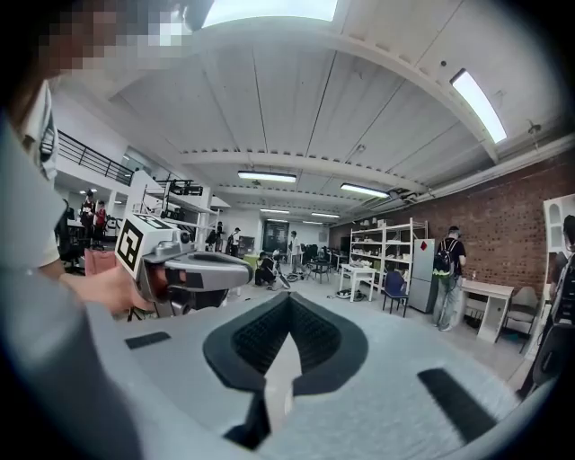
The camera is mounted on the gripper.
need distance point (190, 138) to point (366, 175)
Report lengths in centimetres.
around 346.8 cm
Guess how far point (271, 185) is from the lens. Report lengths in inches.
around 159.3 in
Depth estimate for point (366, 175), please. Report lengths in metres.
around 2.477 m
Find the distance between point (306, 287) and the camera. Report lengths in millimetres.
around 3754 mm
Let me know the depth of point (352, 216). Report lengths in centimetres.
around 548.1 cm
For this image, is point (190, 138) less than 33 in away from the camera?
no
